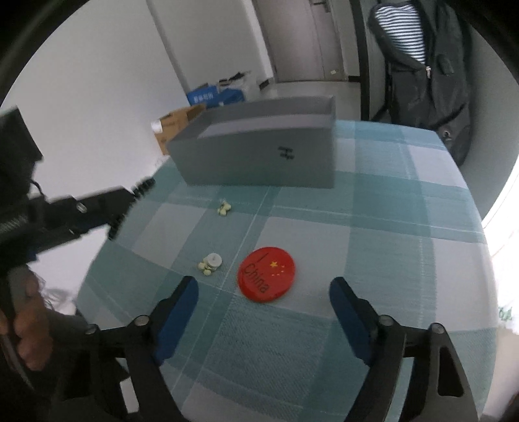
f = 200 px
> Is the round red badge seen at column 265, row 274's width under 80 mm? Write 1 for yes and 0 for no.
1
